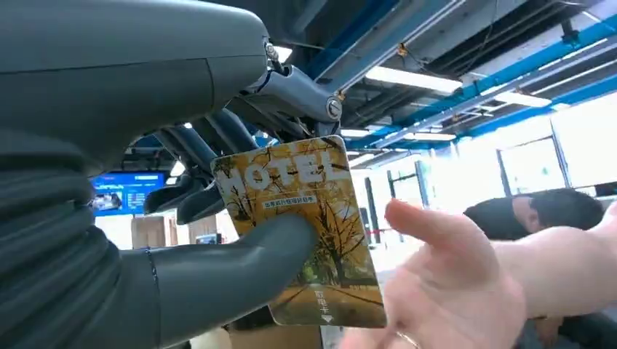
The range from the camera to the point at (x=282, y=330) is 29.3 inches.
